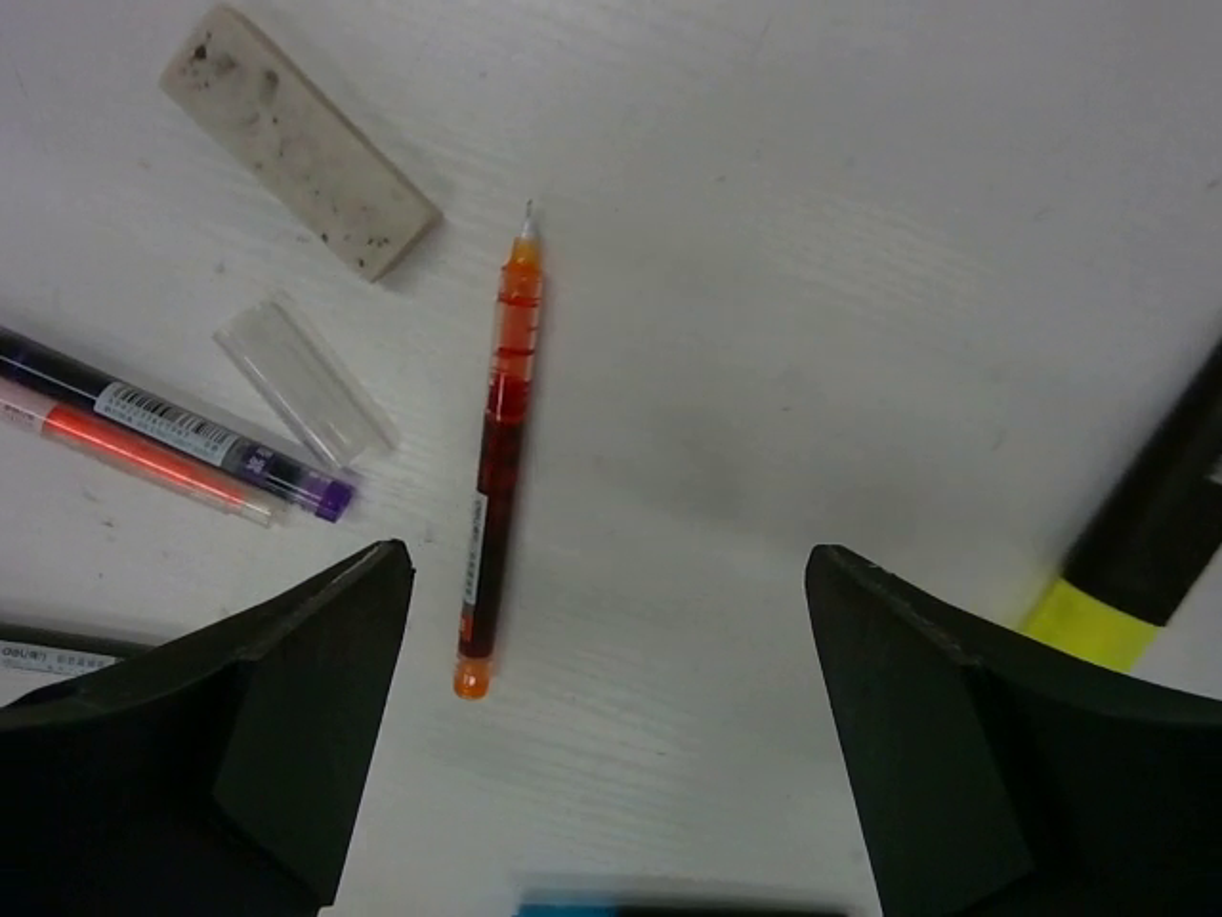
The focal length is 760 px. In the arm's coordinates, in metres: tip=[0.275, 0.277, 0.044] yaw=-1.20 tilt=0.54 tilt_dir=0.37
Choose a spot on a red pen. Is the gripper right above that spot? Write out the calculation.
Red pen: pixel (493, 516)
Spot straight below the gripper: (607, 497)
Offset right in the picture: about -0.026 m
Offset up in the picture: about -0.002 m
Picture right, in the arm's axes = (cos(yaw), sin(yaw)) = (cos(-1.20), sin(-1.20)) = (0.362, -0.932)
Picture up, in the arm's axes = (-sin(yaw), cos(yaw)) = (0.932, 0.362)
Move = offset right * picture right + offset up * picture up = -0.026 * (0.362, -0.932) + (-0.002) * (0.932, 0.362) = (-0.011, 0.024) m
Goal = tip + move = (0.275, 0.277) + (-0.011, 0.024) = (0.264, 0.301) m
Distance to move = sqrt((-0.011)^2 + 0.024^2) = 0.026 m
Lined up (within 0.02 m)? 0.026 >= 0.02, so no
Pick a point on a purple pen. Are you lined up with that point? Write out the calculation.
Purple pen: pixel (172, 430)
Spot straight below the gripper: (607, 497)
Offset right in the picture: about -0.098 m
Offset up in the picture: about 0.020 m
Picture right, in the arm's axes = (cos(yaw), sin(yaw)) = (cos(-1.20), sin(-1.20)) = (0.362, -0.932)
Picture up, in the arm's axes = (-sin(yaw), cos(yaw)) = (0.932, 0.362)
Move = offset right * picture right + offset up * picture up = -0.098 * (0.362, -0.932) + 0.020 * (0.932, 0.362) = (-0.017, 0.099) m
Goal = tip + move = (0.275, 0.277) + (-0.017, 0.099) = (0.258, 0.376) m
Distance to move = sqrt((-0.017)^2 + 0.099^2) = 0.100 m
Lined up (within 0.02 m)? 0.100 >= 0.02, so no
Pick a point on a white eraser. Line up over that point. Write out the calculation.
White eraser: pixel (298, 136)
Spot straight below the gripper: (607, 497)
Offset right in the picture: about -0.059 m
Offset up in the picture: about 0.081 m
Picture right, in the arm's axes = (cos(yaw), sin(yaw)) = (cos(-1.20), sin(-1.20)) = (0.362, -0.932)
Picture up, in the arm's axes = (-sin(yaw), cos(yaw)) = (0.932, 0.362)
Move = offset right * picture right + offset up * picture up = -0.059 * (0.362, -0.932) + 0.081 * (0.932, 0.362) = (0.054, 0.084) m
Goal = tip + move = (0.275, 0.277) + (0.054, 0.084) = (0.329, 0.361) m
Distance to move = sqrt(0.054^2 + 0.084^2) = 0.100 m
Lined up before moving (within 0.02 m)? 0.100 >= 0.02, so no
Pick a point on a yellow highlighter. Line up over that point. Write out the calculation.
Yellow highlighter: pixel (1146, 535)
Spot straight below the gripper: (607, 497)
Offset right in the picture: about 0.124 m
Offset up in the picture: about -0.006 m
Picture right, in the arm's axes = (cos(yaw), sin(yaw)) = (cos(-1.20), sin(-1.20)) = (0.362, -0.932)
Picture up, in the arm's axes = (-sin(yaw), cos(yaw)) = (0.932, 0.362)
Move = offset right * picture right + offset up * picture up = 0.124 * (0.362, -0.932) + (-0.006) * (0.932, 0.362) = (0.039, -0.118) m
Goal = tip + move = (0.275, 0.277) + (0.039, -0.118) = (0.314, 0.159) m
Distance to move = sqrt(0.039^2 + (-0.118)^2) = 0.124 m
Lined up before moving (within 0.02 m)? 0.124 >= 0.02, so no
